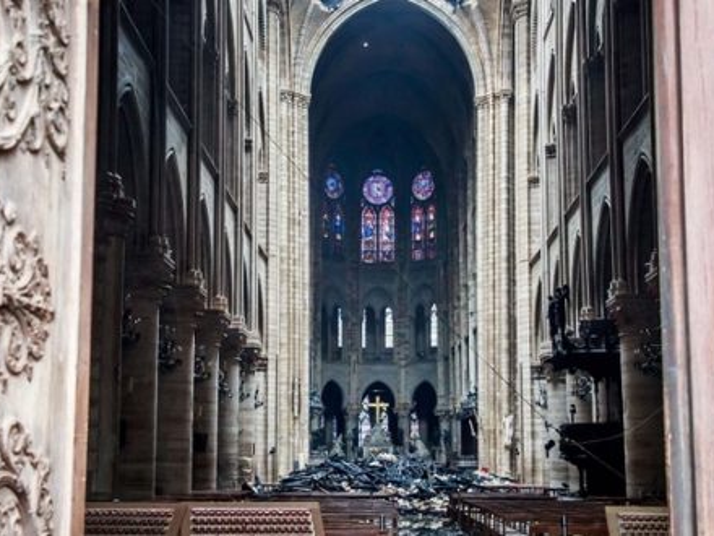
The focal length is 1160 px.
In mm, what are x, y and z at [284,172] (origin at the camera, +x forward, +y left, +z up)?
(41355, 2566, 3373)

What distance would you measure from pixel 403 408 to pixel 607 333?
1605 inches

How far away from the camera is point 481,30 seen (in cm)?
4367

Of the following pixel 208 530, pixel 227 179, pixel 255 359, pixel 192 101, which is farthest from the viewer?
pixel 255 359

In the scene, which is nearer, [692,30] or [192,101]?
[692,30]

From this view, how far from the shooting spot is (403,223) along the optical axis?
67.8m

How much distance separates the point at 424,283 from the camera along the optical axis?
66.8 meters

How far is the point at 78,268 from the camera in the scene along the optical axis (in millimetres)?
4508

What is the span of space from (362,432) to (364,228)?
12.4 meters

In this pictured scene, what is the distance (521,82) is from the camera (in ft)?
127

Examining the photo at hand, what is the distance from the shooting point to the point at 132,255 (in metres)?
18.4

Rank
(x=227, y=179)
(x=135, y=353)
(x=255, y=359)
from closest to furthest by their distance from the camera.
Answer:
1. (x=135, y=353)
2. (x=227, y=179)
3. (x=255, y=359)

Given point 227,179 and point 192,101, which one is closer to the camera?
point 192,101

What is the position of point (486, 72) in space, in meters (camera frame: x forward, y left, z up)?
(43.17, -4.79, 7.26)

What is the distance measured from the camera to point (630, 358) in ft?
68.7

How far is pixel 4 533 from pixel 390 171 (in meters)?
64.9

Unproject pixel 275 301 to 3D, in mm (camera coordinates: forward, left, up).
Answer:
(39887, 2808, -1140)

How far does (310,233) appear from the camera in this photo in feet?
195

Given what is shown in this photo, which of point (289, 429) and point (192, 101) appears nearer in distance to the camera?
point (192, 101)

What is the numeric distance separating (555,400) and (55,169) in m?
28.8

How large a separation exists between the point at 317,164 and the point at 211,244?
118ft

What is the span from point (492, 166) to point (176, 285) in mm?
22706

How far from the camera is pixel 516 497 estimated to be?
2236 cm
